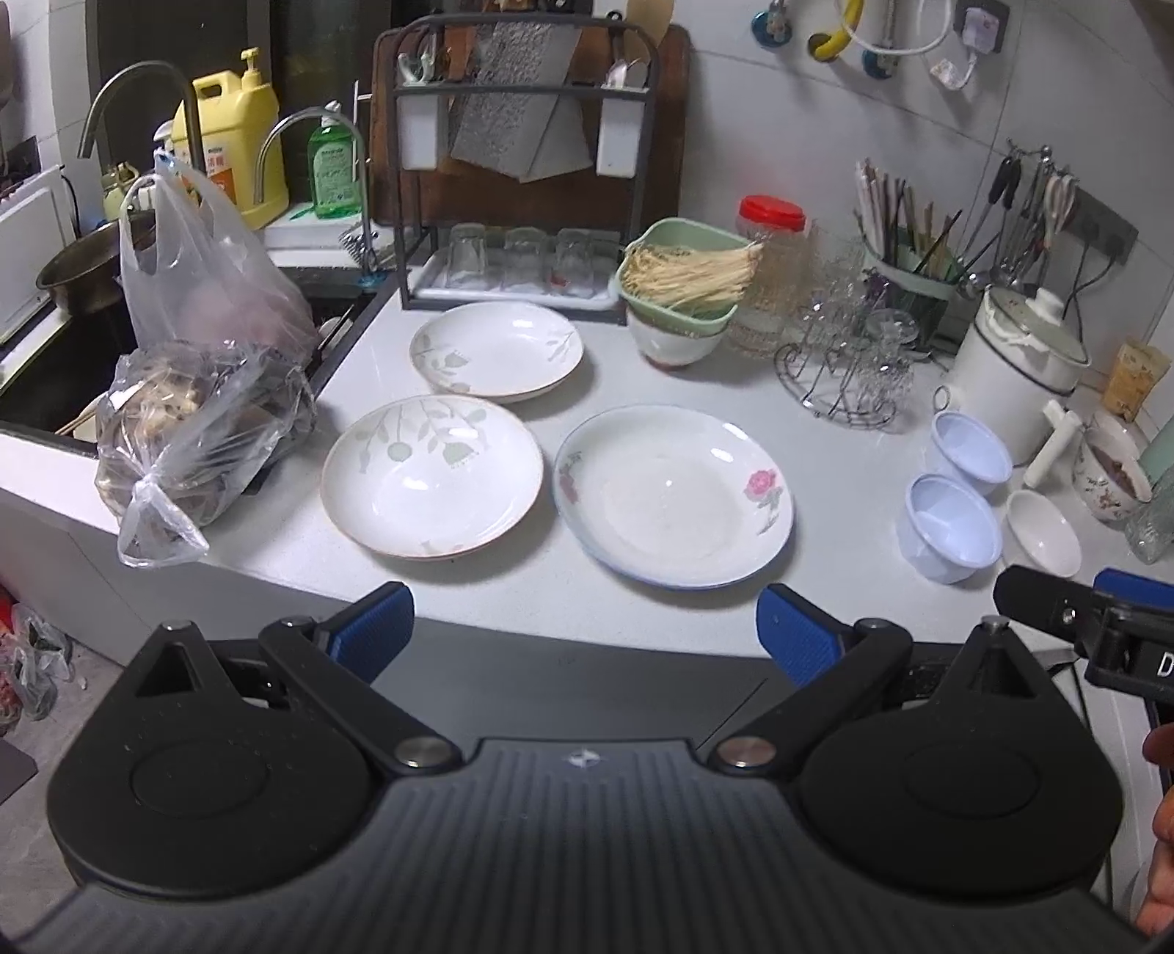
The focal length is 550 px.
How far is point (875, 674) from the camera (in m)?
0.076
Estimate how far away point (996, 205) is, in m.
0.600
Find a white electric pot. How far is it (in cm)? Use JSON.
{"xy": [1017, 365], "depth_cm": 49.5}
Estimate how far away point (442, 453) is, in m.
0.491
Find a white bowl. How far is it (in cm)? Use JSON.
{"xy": [952, 514], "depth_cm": 48.4}
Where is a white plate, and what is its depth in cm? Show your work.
Pixel: (666, 494)
Endpoints: (556, 473), (792, 521)
Apparent size = sqrt((792 - 556)**2 + (521 - 473)**2) = 241 px
Real size ~ 20.0 cm
Distance from the camera = focal length * real size / apparent size = 550 * 20.0 / 241 = 45.6 cm
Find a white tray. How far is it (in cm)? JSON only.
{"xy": [430, 286], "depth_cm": 71.1}
